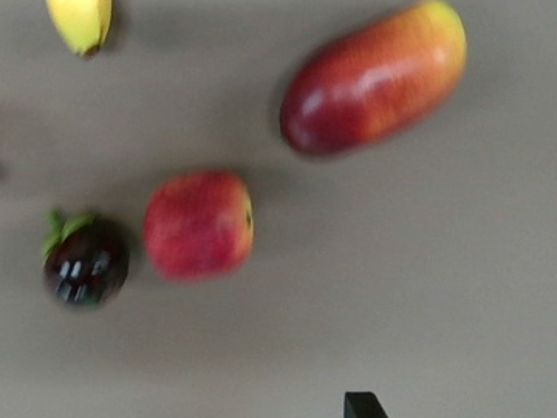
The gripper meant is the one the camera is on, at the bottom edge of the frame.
The apple seen at (198, 214) has a depth from the camera of 371 mm.
Measured along the approach axis, the fingertips are short of the dark fruit seen at (85, 248) by 237 mm.
Measured against the claw, the dark fruit seen at (85, 248) lies left.
The gripper is lined up with the apple seen at (198, 214) once it moves 4 mm to the right and 24 mm up.
